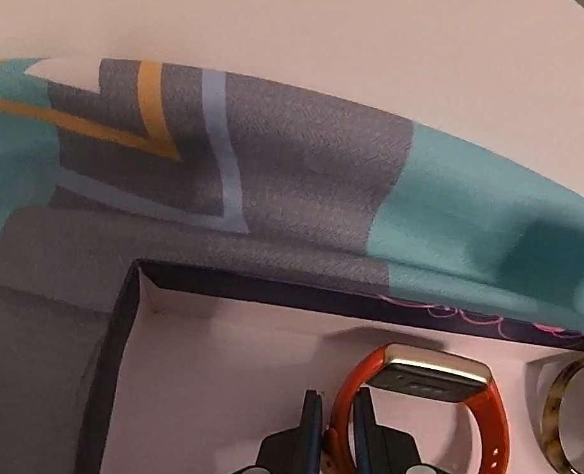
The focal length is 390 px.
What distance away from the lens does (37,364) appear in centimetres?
10.9

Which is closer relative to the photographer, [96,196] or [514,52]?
[514,52]

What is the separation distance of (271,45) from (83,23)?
9.2cm

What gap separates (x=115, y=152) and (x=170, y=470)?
0.471ft

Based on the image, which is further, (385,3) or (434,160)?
(434,160)

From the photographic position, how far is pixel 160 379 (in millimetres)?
116

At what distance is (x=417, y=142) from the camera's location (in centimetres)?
16.5

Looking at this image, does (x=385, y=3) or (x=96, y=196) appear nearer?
(x=385, y=3)

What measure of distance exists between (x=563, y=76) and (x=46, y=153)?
0.254m

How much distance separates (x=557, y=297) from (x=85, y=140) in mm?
288

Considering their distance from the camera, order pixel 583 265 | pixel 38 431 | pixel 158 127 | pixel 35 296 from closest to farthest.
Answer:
pixel 38 431 < pixel 35 296 < pixel 158 127 < pixel 583 265

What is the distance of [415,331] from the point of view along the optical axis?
0.132m

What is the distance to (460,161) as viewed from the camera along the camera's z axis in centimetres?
16.8

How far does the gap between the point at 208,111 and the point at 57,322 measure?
10.2 cm

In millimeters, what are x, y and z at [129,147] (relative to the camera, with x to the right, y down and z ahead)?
(-78, -45, 174)

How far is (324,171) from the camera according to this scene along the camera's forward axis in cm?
17.4

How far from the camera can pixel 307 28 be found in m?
0.147

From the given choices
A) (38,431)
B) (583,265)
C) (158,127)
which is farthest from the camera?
(583,265)

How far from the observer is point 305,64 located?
0.159m

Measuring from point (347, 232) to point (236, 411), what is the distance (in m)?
0.111

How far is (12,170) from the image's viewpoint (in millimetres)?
168

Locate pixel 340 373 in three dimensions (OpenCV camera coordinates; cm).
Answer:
(1.7, 4.8, 13.0)

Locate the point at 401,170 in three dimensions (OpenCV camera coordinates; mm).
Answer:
(48, -31, 169)
